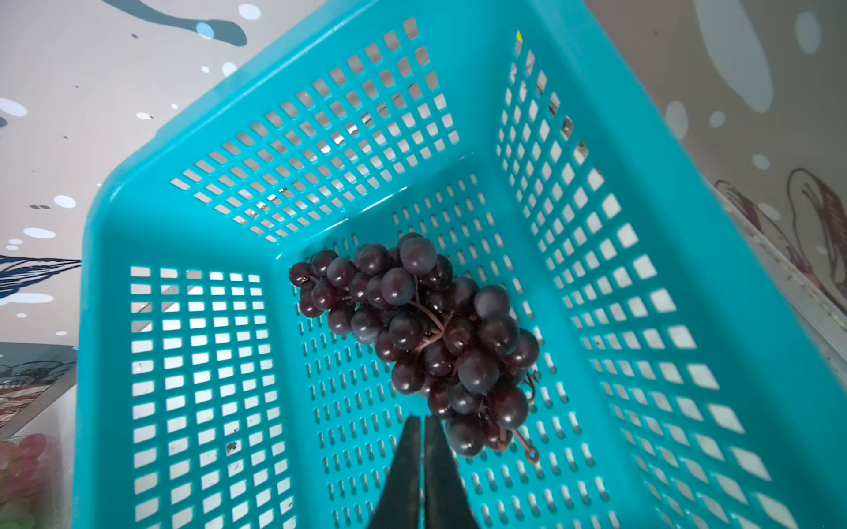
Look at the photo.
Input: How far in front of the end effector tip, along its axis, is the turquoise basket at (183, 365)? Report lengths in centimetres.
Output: 6.7
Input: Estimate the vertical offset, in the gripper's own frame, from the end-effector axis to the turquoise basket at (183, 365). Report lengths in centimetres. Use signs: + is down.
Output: 4.1
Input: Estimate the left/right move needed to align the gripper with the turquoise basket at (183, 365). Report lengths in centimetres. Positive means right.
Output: -14.1
